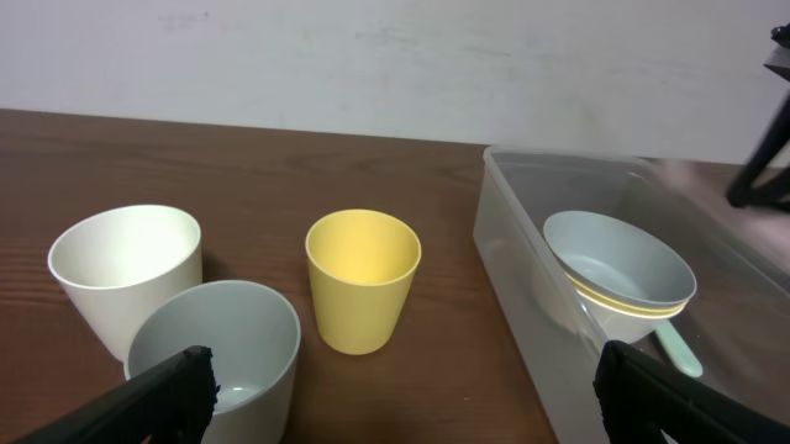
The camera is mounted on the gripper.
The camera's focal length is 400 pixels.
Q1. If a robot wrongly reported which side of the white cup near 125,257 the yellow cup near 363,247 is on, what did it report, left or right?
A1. left

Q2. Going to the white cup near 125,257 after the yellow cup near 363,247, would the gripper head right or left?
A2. left

